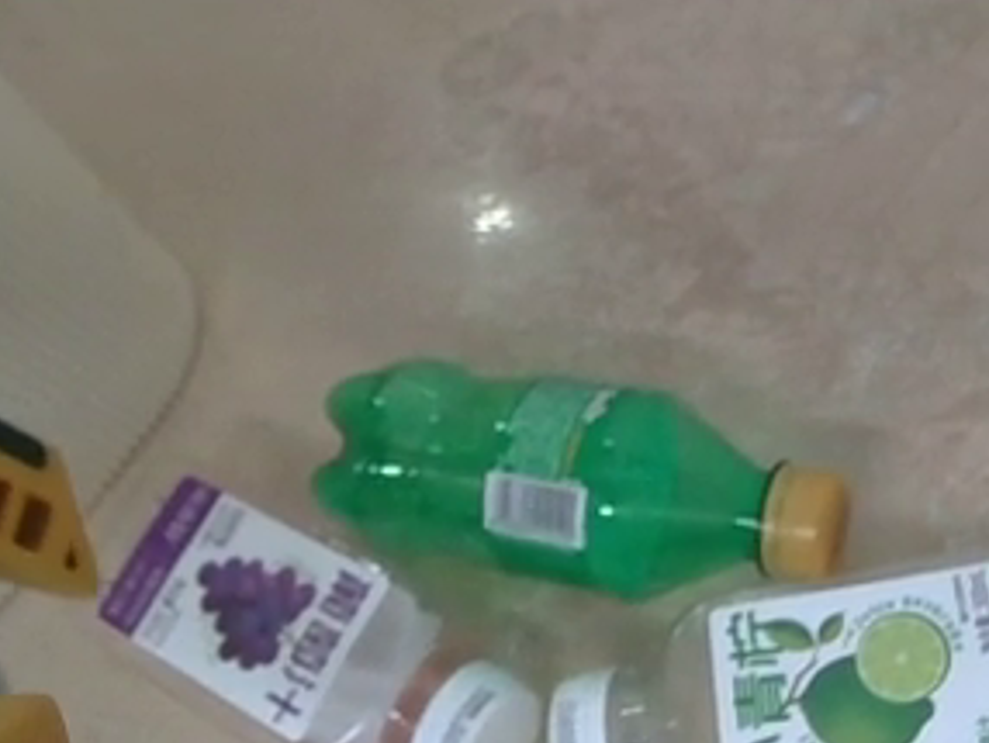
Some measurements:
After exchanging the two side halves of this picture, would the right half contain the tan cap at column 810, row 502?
no

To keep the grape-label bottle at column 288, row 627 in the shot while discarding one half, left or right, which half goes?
right

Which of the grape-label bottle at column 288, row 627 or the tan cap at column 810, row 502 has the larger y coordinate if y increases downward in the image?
the grape-label bottle

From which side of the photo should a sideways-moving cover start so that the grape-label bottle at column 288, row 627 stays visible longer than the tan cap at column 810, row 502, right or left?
right

